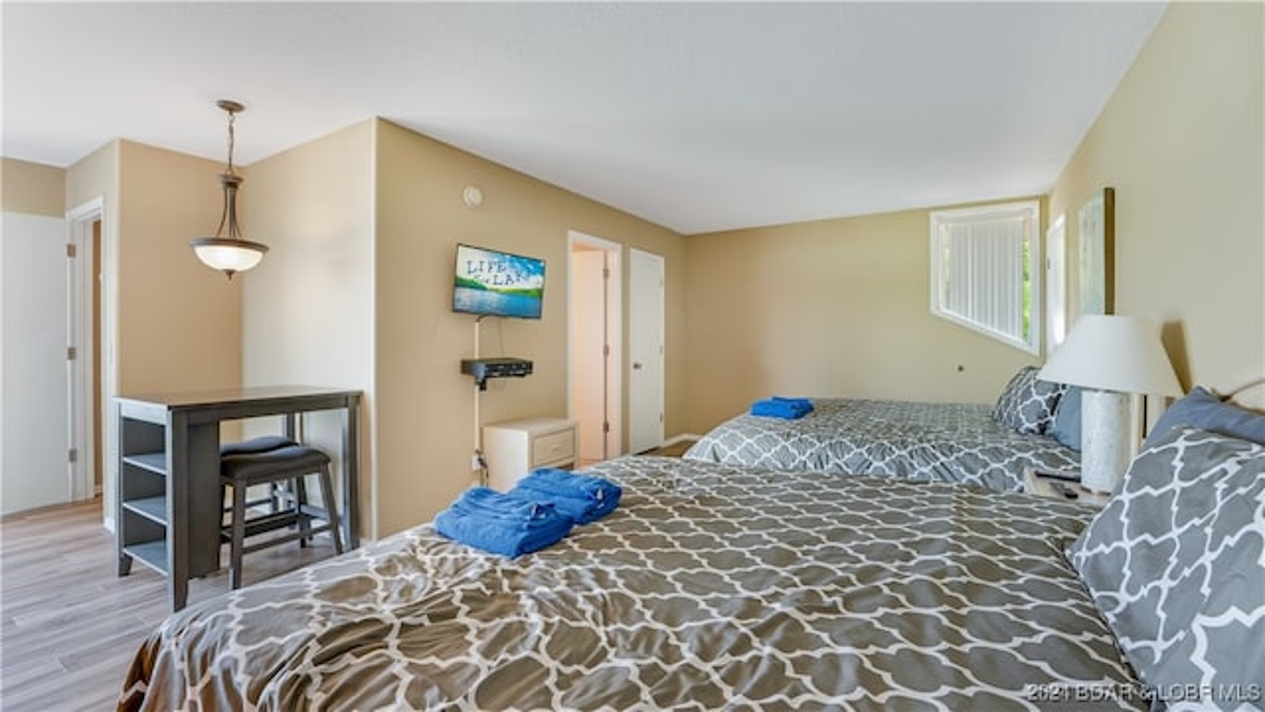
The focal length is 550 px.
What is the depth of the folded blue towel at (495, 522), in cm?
146.3
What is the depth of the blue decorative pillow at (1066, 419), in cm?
263.0
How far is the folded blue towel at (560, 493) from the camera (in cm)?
174.3
